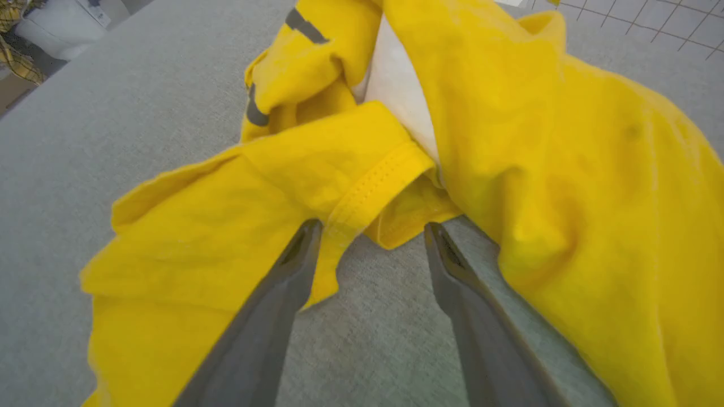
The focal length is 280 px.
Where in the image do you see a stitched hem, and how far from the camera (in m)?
[373, 186], 0.093 m

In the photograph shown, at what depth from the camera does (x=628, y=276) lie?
80 millimetres

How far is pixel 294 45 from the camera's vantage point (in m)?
0.100

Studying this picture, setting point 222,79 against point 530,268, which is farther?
point 222,79

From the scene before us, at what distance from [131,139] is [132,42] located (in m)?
0.162

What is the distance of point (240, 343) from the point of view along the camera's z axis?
0.060m

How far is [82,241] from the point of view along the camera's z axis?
6.50 inches

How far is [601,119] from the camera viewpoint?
9.5cm

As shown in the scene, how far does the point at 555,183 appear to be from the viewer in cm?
9.4

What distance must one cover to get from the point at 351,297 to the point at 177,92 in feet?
0.683

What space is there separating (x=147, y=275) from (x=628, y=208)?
0.558 feet

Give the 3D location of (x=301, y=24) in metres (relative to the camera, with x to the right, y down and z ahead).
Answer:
(-0.022, -0.066, 0.102)

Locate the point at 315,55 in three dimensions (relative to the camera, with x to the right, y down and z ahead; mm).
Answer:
(-15, -50, 95)

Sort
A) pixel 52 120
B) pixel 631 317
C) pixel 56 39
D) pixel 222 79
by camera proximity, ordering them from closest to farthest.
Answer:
pixel 631 317 < pixel 222 79 < pixel 52 120 < pixel 56 39

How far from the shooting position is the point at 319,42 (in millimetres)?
97

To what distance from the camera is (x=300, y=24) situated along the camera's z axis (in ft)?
0.335

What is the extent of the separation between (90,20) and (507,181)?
1.434 metres

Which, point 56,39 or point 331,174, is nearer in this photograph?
point 331,174
